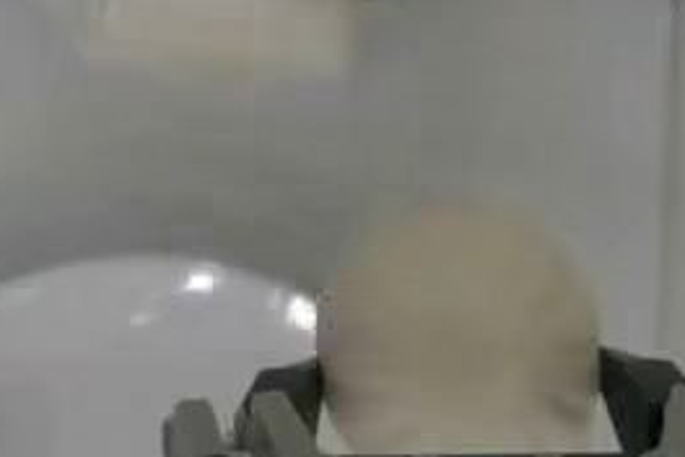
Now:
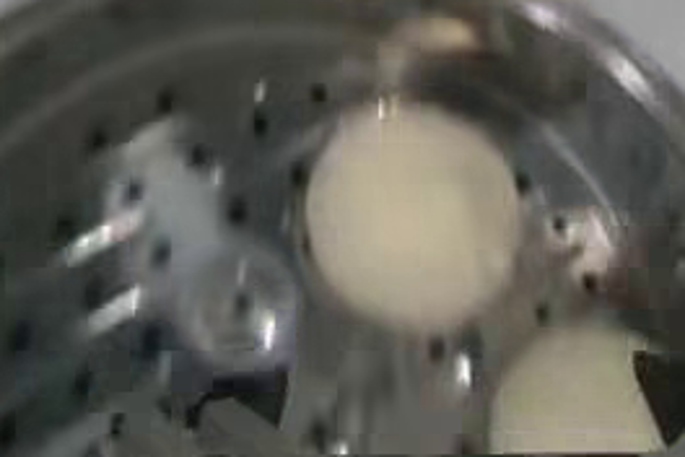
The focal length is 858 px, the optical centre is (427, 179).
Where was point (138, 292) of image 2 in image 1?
out of view
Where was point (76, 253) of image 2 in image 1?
out of view
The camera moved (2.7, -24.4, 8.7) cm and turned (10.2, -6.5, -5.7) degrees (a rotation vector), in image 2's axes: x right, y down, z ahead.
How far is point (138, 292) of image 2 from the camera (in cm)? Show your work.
Match in image 1: out of view, so can't triangulate
Estimated depth ≈ 28.3 cm
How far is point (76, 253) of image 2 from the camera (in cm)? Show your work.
Match in image 1: out of view, so can't triangulate
Estimated depth ≈ 27.9 cm
